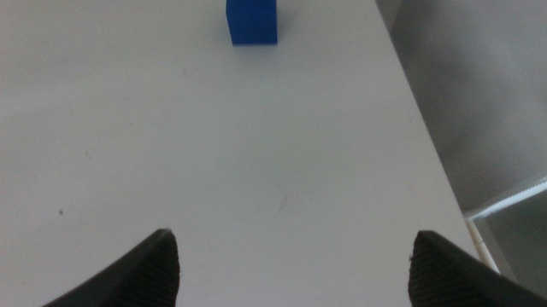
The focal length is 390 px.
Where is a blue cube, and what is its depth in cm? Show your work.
Location: (251, 15)
Edges: (228, 22), (276, 22)
Size in the image = 276 - 228 = 48 px
Actual size ~ 4.8 cm
Distance = focal length * actual size / size in the image = 390 * 4.8 / 48 = 39.0 cm
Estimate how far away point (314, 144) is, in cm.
38.2
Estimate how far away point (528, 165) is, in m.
0.466
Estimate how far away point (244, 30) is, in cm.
40.5
